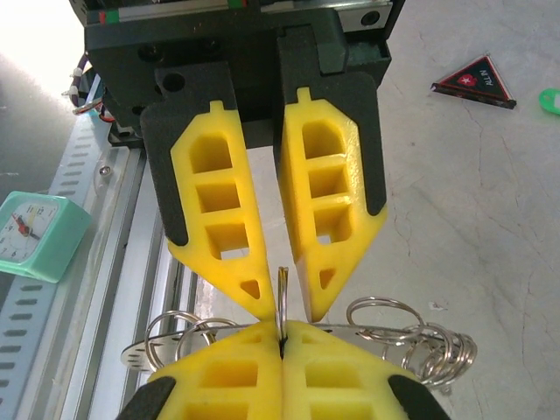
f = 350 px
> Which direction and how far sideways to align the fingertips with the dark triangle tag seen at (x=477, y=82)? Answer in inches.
7.0 inches to the right
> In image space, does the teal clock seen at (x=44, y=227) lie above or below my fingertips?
above
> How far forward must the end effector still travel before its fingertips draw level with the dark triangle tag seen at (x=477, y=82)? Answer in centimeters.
roughly 25.7 centimeters
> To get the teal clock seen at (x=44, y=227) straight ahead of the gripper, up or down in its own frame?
down
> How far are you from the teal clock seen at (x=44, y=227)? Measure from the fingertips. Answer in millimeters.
roughly 238 millimeters
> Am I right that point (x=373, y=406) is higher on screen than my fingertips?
no
